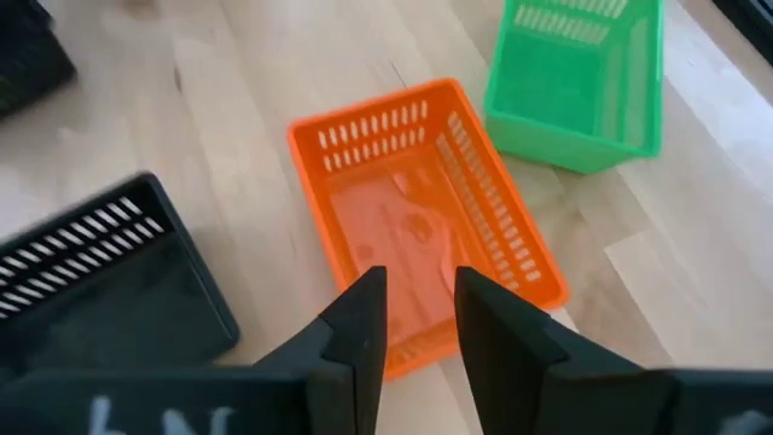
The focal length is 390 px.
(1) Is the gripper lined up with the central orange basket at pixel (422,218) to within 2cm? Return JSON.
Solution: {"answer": false}
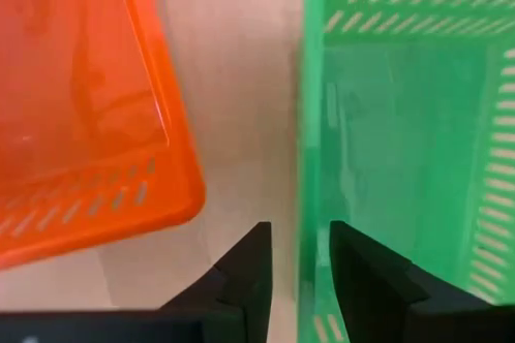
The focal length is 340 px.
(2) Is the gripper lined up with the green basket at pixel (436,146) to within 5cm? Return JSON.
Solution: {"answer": false}
